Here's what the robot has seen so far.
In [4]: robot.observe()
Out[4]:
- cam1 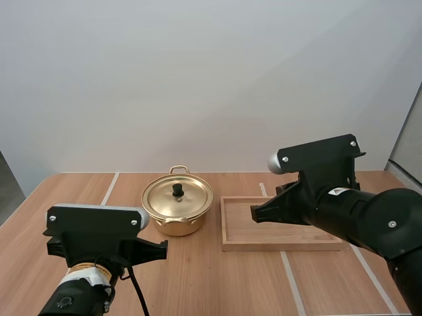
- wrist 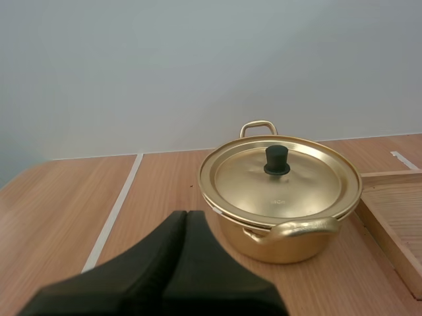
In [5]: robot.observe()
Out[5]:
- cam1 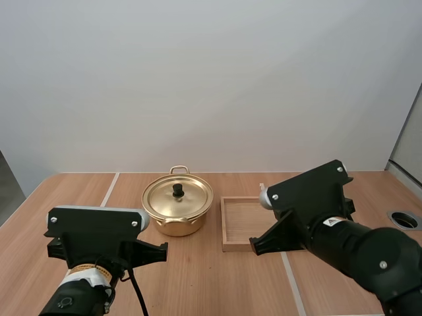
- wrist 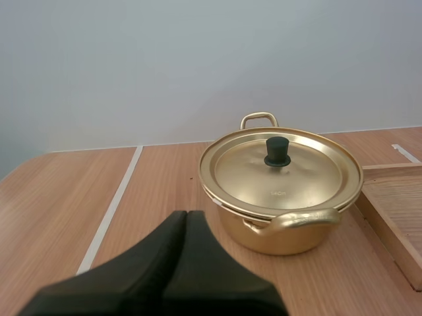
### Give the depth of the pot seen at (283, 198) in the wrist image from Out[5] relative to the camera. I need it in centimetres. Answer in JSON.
{"result_cm": 23.2}

